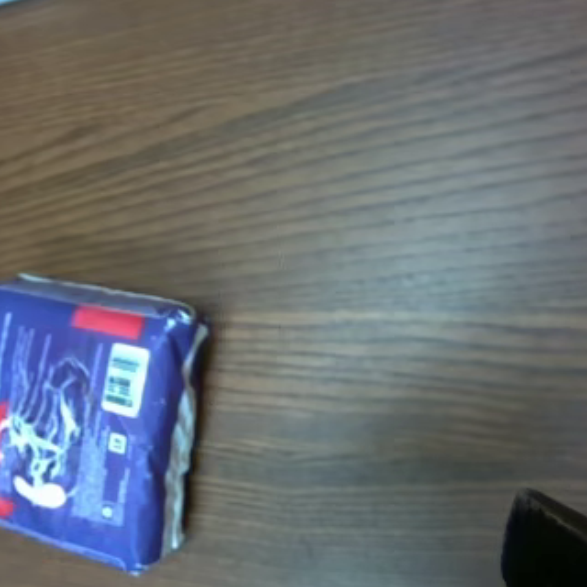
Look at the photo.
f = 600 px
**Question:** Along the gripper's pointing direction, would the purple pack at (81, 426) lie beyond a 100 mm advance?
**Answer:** yep

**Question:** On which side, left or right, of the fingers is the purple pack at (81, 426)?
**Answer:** left

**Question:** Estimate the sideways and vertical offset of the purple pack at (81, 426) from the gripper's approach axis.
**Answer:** 65 mm left, 104 mm down

